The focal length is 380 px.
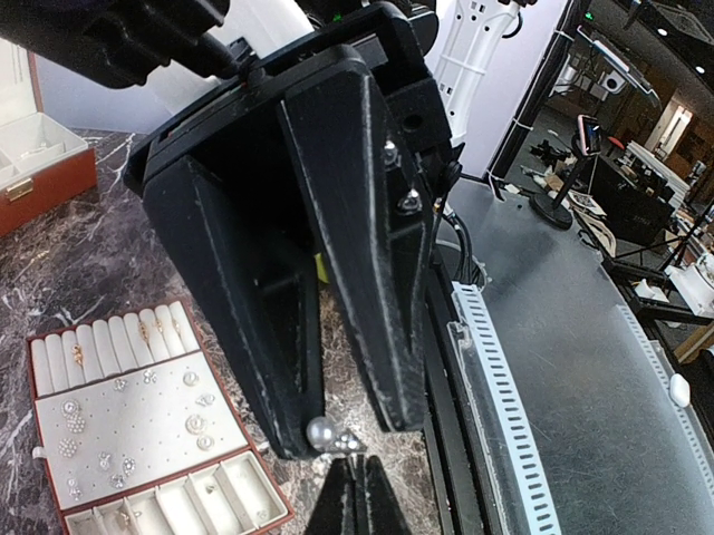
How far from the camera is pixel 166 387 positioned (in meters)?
0.261

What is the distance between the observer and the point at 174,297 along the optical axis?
0.352 m

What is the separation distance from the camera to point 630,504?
0.291 meters

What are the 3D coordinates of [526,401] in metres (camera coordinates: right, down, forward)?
(0.195, 0.145, 0.372)

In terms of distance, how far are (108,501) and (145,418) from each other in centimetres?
6.9

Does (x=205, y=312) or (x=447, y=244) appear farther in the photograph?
(x=447, y=244)

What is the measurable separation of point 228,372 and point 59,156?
33.8 centimetres

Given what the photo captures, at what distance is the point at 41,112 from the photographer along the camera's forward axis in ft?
1.414

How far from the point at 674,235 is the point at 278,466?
4879 millimetres

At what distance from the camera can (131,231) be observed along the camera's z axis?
0.395 meters

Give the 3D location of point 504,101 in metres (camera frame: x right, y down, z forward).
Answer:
(0.308, -0.327, 0.660)

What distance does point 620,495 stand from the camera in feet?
0.980

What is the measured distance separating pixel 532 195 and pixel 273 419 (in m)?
0.848

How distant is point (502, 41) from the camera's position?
57.4 cm

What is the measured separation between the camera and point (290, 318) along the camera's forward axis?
0.111 m

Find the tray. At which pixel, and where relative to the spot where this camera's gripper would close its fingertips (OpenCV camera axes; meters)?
[146, 405], offset (-0.152, 0.047, 0.153)

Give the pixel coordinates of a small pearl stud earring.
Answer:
(321, 433)

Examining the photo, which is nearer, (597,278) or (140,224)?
(140,224)

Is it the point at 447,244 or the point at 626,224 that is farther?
the point at 626,224
